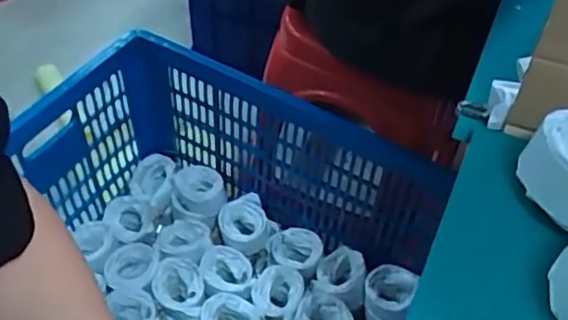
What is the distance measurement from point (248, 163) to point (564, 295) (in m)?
0.819

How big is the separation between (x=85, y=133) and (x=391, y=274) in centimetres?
59.8

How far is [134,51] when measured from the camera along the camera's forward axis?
112.9cm

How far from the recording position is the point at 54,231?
0.354 meters

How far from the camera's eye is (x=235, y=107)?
42.85 inches

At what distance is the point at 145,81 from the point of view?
3.862 feet

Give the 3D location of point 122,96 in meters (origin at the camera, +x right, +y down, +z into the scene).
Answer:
(-0.297, -0.117, 1.151)

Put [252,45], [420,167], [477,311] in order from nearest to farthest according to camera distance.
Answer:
1. [477,311]
2. [420,167]
3. [252,45]

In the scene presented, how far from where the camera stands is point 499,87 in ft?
1.741

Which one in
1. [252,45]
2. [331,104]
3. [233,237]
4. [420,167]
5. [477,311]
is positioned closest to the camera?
[477,311]

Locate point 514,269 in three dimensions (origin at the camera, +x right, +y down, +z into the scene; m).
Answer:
(0.164, 0.078, 0.435)

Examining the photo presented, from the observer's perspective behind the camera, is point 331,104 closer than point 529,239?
No

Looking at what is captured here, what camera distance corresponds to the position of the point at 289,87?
1094 millimetres

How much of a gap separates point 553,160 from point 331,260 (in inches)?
29.73

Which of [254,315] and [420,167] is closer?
[420,167]

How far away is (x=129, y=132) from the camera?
4.054 ft

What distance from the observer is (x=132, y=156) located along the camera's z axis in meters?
1.285

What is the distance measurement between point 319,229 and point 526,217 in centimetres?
75.5

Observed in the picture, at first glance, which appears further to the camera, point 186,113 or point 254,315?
point 186,113

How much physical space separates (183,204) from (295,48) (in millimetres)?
394

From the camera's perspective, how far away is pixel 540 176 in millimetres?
455

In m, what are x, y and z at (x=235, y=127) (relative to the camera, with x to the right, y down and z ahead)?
(-0.088, -0.059, 1.130)

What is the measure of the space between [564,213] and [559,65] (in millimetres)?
124
